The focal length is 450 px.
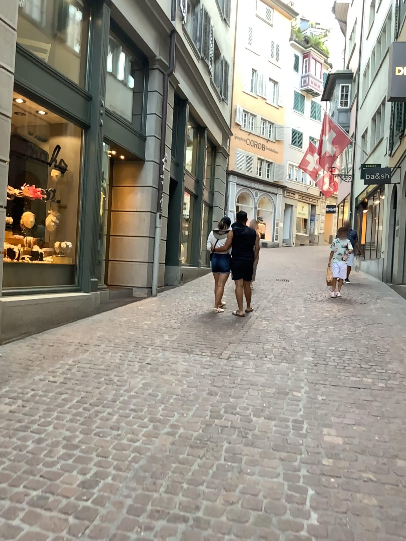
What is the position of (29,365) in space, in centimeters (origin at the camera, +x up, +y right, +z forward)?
(-91, -155, 403)

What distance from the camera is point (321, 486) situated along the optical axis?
7.64ft

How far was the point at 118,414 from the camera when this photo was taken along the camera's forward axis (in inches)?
122

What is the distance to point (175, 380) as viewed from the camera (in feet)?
12.5

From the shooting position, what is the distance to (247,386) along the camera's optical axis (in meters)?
3.73

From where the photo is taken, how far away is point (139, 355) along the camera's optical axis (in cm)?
445

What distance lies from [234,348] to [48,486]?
284 cm

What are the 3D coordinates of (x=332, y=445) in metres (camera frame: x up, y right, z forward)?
(-1.11, 0.80, 2.76)

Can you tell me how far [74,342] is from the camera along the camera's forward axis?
15.7ft

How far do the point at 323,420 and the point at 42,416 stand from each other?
192 centimetres

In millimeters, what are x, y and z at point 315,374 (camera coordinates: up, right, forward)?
(-998, 1029, 4105)

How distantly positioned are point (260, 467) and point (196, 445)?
418 millimetres

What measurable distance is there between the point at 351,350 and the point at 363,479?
266 centimetres

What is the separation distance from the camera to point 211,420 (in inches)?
121

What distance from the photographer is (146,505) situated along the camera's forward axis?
6.98 ft

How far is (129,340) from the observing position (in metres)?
4.95
